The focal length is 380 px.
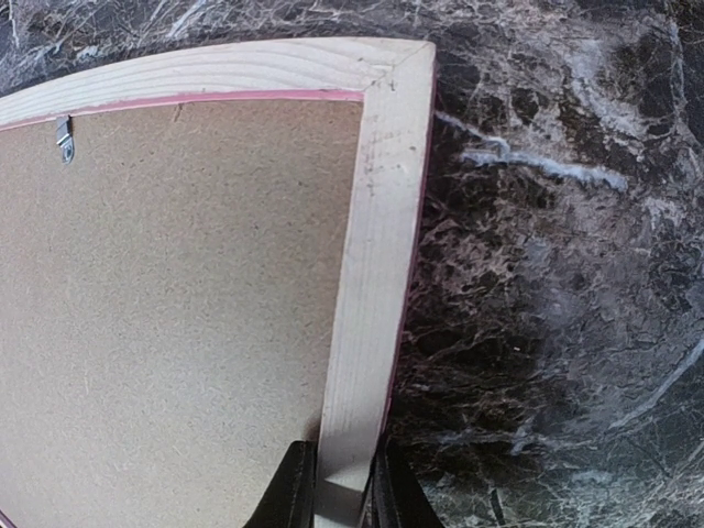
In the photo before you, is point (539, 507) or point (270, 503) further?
point (539, 507)

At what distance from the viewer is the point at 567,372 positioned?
8.7 centimetres

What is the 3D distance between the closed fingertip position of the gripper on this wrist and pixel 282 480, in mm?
25

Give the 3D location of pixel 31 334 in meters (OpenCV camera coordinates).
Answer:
(-0.139, 0.031, 0.127)

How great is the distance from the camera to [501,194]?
8.8 cm

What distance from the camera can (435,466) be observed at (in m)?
0.099

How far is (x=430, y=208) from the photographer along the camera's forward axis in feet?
0.305

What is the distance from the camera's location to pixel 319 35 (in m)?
0.096

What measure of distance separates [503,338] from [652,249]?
0.050 metres

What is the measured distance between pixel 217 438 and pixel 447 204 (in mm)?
96

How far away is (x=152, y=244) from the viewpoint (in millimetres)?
106

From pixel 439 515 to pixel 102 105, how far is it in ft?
0.585

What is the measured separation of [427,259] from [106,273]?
0.340 ft

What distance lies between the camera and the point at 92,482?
4.96 inches

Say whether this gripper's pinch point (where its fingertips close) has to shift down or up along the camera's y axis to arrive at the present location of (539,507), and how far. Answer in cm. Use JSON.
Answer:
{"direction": "down", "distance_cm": 2.5}

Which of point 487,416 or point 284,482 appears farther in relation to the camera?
point 487,416

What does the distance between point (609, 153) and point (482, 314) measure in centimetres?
5.6

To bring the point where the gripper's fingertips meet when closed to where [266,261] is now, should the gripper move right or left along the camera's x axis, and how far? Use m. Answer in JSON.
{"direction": "left", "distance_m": 0.020}

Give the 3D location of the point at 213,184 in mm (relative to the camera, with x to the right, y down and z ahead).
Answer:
(-36, -23, 101)

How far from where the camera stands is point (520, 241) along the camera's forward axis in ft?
0.289

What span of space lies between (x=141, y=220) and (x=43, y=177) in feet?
0.209

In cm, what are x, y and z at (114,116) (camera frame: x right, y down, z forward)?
(-7.8, -5.1, 10.7)

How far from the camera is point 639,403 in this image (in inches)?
3.21

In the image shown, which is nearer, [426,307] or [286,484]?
[286,484]

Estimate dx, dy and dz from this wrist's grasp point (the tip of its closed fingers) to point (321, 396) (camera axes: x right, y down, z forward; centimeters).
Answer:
(-0.6, -1.6, 0.4)
